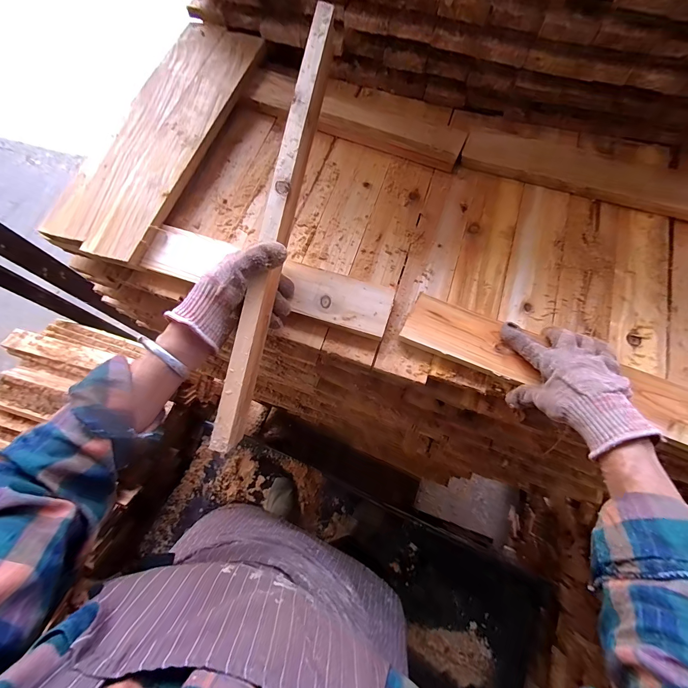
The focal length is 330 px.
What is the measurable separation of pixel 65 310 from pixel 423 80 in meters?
1.339

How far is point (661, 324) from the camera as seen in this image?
0.451 metres

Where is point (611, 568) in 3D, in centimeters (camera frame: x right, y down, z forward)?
(21.9, 18.4, 26.9)

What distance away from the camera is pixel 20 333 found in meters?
1.076

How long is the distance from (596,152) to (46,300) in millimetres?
1546

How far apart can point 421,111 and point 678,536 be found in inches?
25.88

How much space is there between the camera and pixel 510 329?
0.419 m

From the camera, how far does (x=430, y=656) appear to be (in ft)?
3.441

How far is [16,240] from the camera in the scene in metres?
0.563

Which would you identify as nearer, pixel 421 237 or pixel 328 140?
pixel 421 237

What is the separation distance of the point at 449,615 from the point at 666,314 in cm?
113.6

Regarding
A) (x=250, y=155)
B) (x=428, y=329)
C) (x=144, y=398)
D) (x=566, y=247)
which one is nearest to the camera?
(x=144, y=398)

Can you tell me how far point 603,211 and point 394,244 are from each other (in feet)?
1.079

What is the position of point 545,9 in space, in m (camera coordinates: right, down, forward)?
(0.280, -0.465, 0.457)

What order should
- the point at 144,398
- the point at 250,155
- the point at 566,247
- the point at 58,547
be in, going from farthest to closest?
the point at 250,155
the point at 566,247
the point at 144,398
the point at 58,547

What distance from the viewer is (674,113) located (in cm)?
50.6

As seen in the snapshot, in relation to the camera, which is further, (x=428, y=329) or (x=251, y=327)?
(x=428, y=329)

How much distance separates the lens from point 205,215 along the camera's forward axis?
0.510 metres

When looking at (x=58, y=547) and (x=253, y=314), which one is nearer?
(x=58, y=547)

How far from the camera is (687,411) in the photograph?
0.395 m

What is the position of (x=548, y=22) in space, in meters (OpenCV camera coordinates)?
(0.285, -0.449, 0.459)

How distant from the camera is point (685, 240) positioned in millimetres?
487

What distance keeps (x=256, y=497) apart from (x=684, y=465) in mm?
1102
